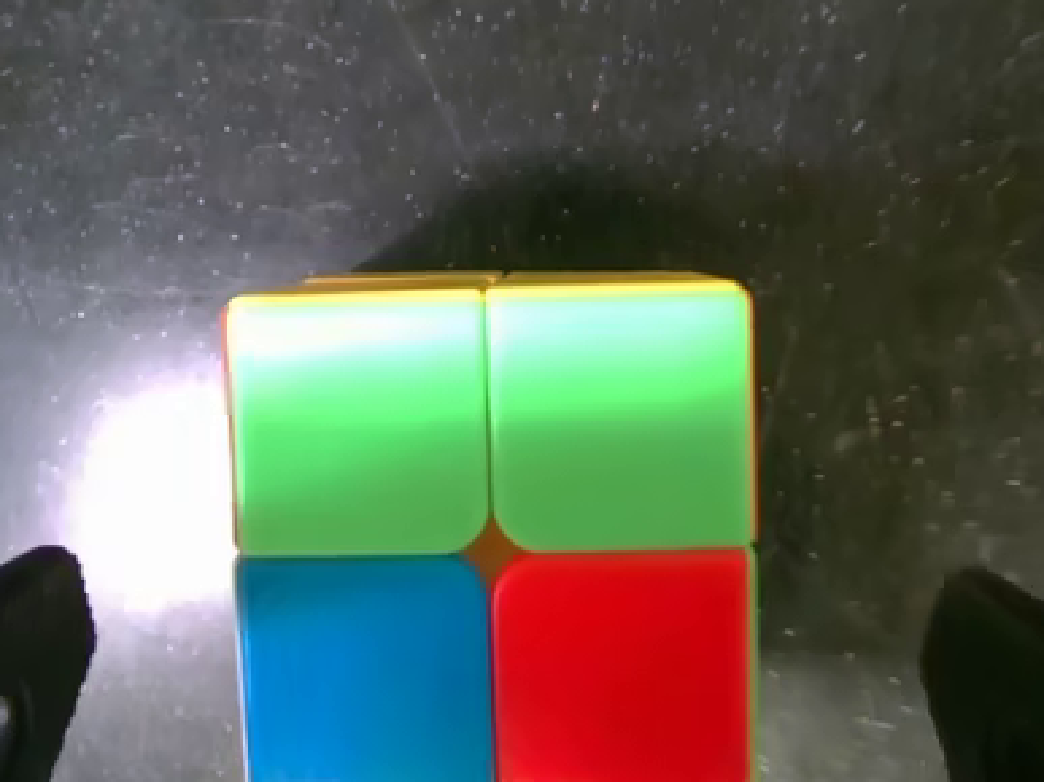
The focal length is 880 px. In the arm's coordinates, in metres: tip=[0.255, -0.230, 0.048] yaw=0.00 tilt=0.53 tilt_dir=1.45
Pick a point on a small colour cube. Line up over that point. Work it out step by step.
Small colour cube: pixel (489, 524)
Where the gripper would land: (517, 568)
Error right in the picture ≈ -0.003 m
Error up in the picture ≈ 0.008 m
Picture right, in the arm's axes = (cos(yaw), sin(yaw)) = (cos(0.00), sin(0.00)) = (1.000, 0.000)
Picture up, in the arm's axes = (-sin(yaw), cos(yaw)) = (0.000, 1.000)
Move = error right × picture right + error up × picture up = -0.003 × (1.000, 0.000) + 0.008 × (0.000, 1.000) = (-0.003, 0.008) m
Goal = tip + move = (0.255, -0.230) + (-0.003, 0.008) = (0.252, -0.222) m
Distance to move = √((-0.003)² + 0.008²) = 0.009 m
Already lined up (within 0.02 m)? 0.009 < 0.02, so yes
